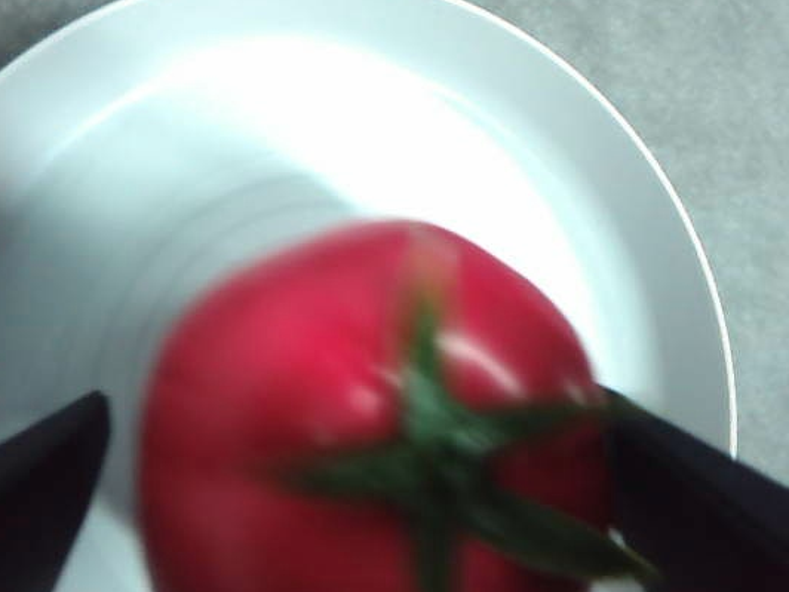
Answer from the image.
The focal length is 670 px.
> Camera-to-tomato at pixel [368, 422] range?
8.8 centimetres.
